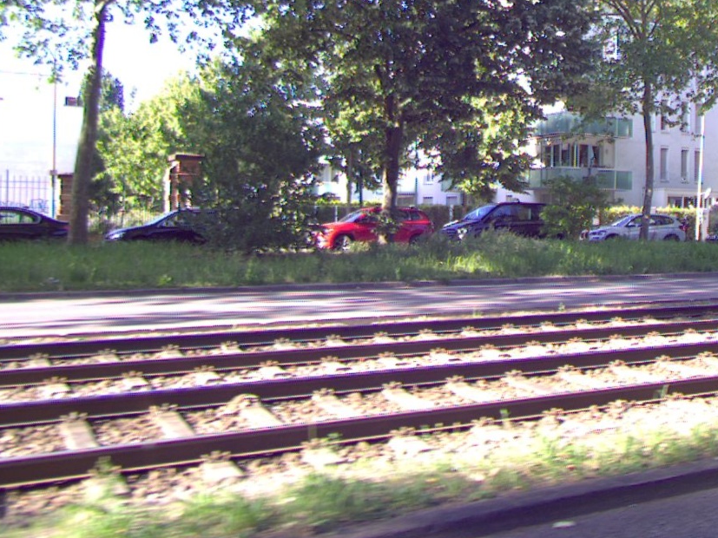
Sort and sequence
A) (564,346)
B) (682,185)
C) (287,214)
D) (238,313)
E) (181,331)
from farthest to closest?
(682,185), (287,214), (238,313), (181,331), (564,346)

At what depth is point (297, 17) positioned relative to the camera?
27.0m

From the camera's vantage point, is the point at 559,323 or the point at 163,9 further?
the point at 163,9

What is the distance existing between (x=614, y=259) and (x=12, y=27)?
16.4 m

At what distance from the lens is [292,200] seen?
21671mm

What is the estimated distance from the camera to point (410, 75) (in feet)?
86.3

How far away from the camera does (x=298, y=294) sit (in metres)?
14.9

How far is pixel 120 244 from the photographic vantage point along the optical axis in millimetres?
20495

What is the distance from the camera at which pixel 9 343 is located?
9339 mm

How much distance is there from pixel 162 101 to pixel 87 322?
65373 mm

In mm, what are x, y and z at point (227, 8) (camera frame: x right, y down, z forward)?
(-3695, -7150, 24562)

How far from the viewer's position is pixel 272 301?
44.7 feet

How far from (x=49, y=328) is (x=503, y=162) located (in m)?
33.9

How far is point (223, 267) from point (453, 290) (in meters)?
5.21

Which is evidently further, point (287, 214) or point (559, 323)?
point (287, 214)

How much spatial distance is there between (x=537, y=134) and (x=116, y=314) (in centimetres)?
3877

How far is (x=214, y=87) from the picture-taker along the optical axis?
177ft

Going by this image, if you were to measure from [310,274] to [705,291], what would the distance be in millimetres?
8302

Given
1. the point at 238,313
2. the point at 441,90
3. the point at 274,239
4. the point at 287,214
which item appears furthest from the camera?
the point at 441,90

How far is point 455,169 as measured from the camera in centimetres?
4297

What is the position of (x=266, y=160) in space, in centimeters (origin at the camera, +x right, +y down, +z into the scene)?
(-224, -263, 2158)

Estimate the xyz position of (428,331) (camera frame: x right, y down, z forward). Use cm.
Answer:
(80, 67, 969)

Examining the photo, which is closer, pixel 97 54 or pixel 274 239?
pixel 274 239
